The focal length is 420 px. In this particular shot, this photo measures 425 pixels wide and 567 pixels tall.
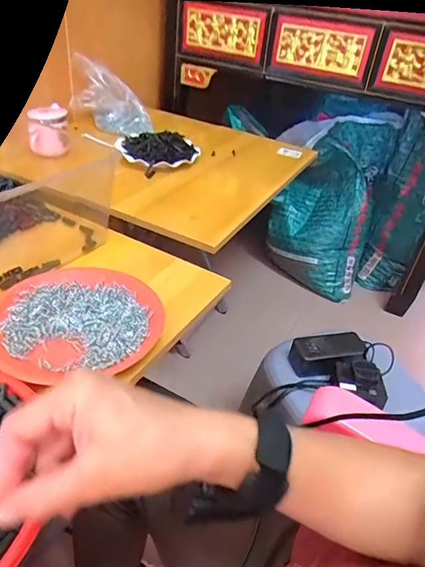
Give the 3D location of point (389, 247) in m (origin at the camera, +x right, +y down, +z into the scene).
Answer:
(0.610, -0.125, 1.447)

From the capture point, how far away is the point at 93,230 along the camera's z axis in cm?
67.2

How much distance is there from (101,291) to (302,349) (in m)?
0.38

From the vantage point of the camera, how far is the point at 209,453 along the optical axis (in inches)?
9.72

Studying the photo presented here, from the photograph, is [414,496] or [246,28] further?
[246,28]

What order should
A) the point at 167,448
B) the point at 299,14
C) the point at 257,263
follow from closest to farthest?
the point at 167,448 < the point at 299,14 < the point at 257,263

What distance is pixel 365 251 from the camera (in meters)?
1.47

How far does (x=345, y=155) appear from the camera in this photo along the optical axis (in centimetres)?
137.1

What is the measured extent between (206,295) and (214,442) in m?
0.40

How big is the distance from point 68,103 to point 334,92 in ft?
2.32

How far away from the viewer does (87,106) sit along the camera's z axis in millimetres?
1061

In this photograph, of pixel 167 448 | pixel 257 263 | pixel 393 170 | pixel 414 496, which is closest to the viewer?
pixel 167 448

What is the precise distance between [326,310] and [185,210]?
2.127ft

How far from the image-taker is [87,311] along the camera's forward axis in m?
0.51

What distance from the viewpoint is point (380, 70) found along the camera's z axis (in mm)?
1095

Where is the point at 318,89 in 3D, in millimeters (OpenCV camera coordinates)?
(291, -534, 1155)

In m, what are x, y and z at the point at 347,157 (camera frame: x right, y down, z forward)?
(0.442, -0.414, 1.373)

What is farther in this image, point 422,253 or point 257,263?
point 257,263

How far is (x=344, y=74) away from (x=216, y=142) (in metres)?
0.38

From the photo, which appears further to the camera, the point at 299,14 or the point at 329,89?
the point at 329,89

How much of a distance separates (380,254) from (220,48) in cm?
84.9

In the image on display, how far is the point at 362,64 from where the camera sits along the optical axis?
41.71 inches

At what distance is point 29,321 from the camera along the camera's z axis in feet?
1.60
